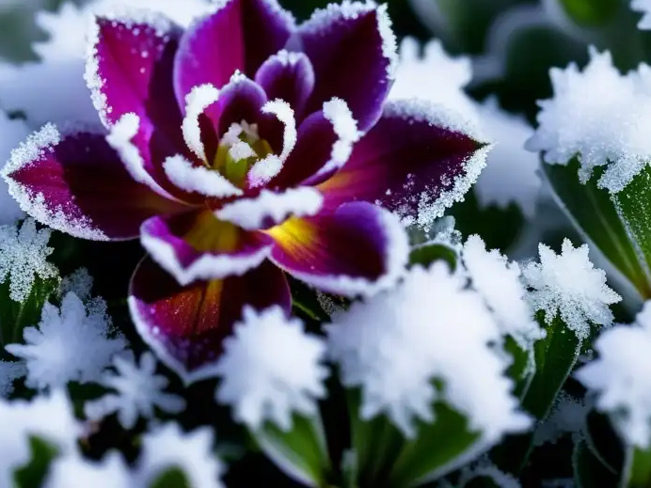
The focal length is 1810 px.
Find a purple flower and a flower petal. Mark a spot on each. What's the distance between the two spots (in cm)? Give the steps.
Purple flower: pixel (246, 164), depth ≈ 17.9 cm
Flower petal: pixel (81, 185), depth ≈ 17.9 cm
Offset across the image ≈ 1.6 cm
Depth offset = 17.9 − 17.9 = 0.0 cm
Straight-line distance = √(offset across the image² + depth offset²) = √(1.6² + 0.0²) = 1.6 cm
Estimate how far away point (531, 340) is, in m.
0.172
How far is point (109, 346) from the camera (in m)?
0.174
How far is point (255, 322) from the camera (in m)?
0.164
